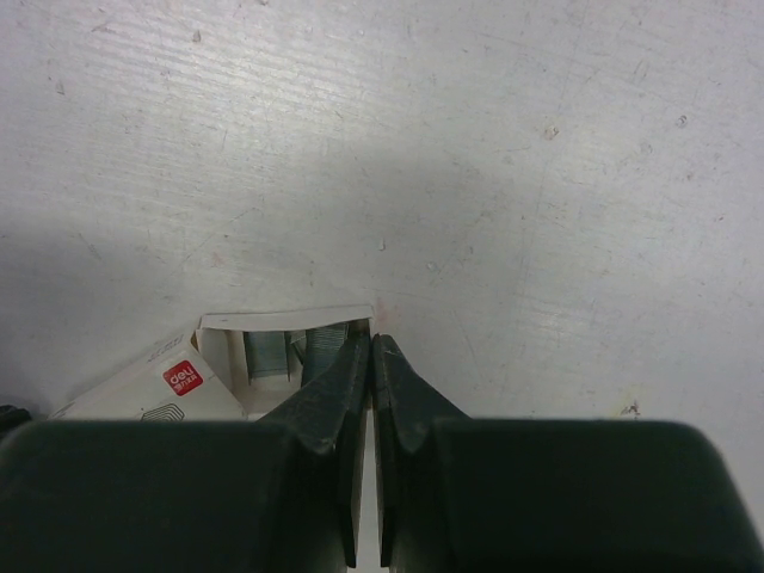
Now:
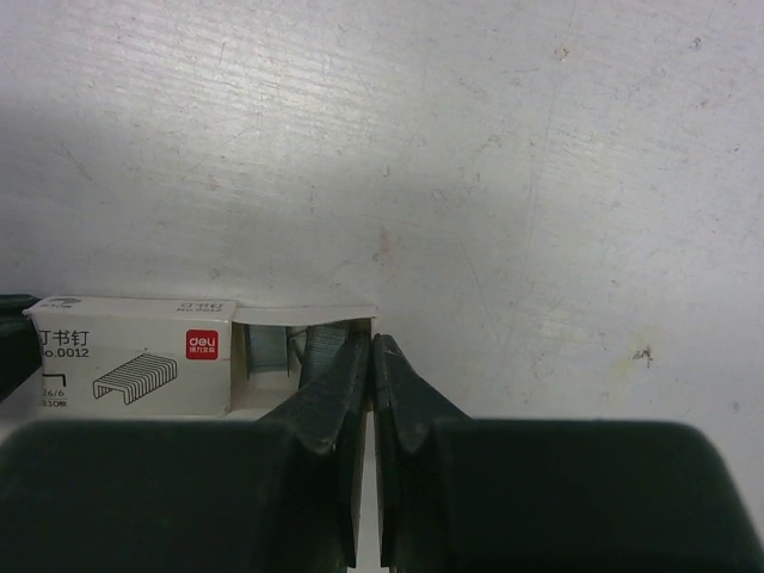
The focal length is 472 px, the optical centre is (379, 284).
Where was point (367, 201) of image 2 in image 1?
[364, 274]
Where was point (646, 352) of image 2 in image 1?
[633, 408]
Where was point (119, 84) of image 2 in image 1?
[127, 171]
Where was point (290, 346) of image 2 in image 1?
moved
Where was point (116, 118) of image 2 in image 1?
[124, 203]
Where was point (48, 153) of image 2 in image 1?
[61, 236]
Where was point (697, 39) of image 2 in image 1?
[683, 117]
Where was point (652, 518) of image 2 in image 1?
on the gripper
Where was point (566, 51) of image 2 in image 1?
[556, 131]
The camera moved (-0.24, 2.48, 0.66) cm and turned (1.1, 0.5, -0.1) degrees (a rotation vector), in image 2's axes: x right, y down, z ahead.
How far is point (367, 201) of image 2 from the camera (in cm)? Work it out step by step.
In image 1: (364, 274)
Lens distortion: small
With the camera's turn undone = (364, 274) rotated by (-1.1, -0.5, 0.1) degrees = (360, 283)
Shift in y = 283 - 201 = 82 px
Pixels from centre = 283 - 284 = -1 px
Depth = (focal length * move down - pixels from centre * move ahead) / shift = (472 * 2.48 - (-1) * 0.66) / 82 = (1170.56 - (-0.66)) / 82 = 1171.22 / 82 = 14.3 cm
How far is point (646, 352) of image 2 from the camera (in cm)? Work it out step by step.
In image 1: (633, 408)
Lens distortion: small
With the camera's turn undone = (633, 408) rotated by (-1.1, -0.5, 0.1) degrees = (629, 418)
Shift in y = 418 - 352 = 66 px
Pixels from centre = 418 - 284 = 134 px
Depth = (focal length * move down - pixels from centre * move ahead) / shift = (472 * 2.48 - 134 * 0.66) / 66 = (1170.56 - 88.44) / 66 = 1082.12 / 66 = 16.4 cm
